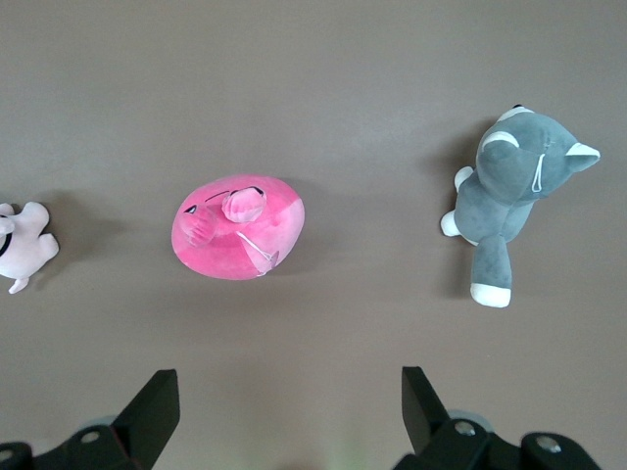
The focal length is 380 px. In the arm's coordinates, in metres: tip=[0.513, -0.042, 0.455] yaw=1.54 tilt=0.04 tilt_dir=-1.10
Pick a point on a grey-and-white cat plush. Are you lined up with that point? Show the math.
Grey-and-white cat plush: pixel (506, 191)
Going straight down, the gripper lands at: (316, 234)
Error right in the image ≈ 0.246 m
Error up in the image ≈ 0.071 m
Image right, in the arm's axes = (cos(yaw), sin(yaw)) = (cos(1.54), sin(1.54)) = (0.031, 1.000)
Image up, in the arm's axes = (-sin(yaw), cos(yaw)) = (-1.000, 0.031)
Move = error right * image right + error up * image up = 0.246 * (0.031, 1.000) + 0.071 * (-1.000, 0.031) = (-0.063, 0.248) m
New position = tip + move = (0.513, -0.042) + (-0.063, 0.248) = (0.450, 0.206) m
Length of the move = sqrt((-0.063)^2 + 0.248^2) = 0.256 m
Lined up (within 0.02 m)? 0.256 >= 0.02, so no
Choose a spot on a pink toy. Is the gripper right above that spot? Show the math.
Pink toy: pixel (238, 226)
Going straight down, the gripper lands at: (316, 234)
Error right in the image ≈ -0.092 m
Error up in the image ≈ 0.030 m
Image right, in the arm's axes = (cos(yaw), sin(yaw)) = (cos(1.54), sin(1.54)) = (0.031, 1.000)
Image up, in the arm's axes = (-sin(yaw), cos(yaw)) = (-1.000, 0.031)
Move = error right * image right + error up * image up = -0.092 * (0.031, 1.000) + 0.030 * (-1.000, 0.031) = (-0.033, -0.091) m
New position = tip + move = (0.513, -0.042) + (-0.033, -0.091) = (0.480, -0.133) m
Length of the move = sqrt((-0.033)^2 + (-0.091)^2) = 0.097 m
Lined up (within 0.02 m)? 0.097 >= 0.02, so no
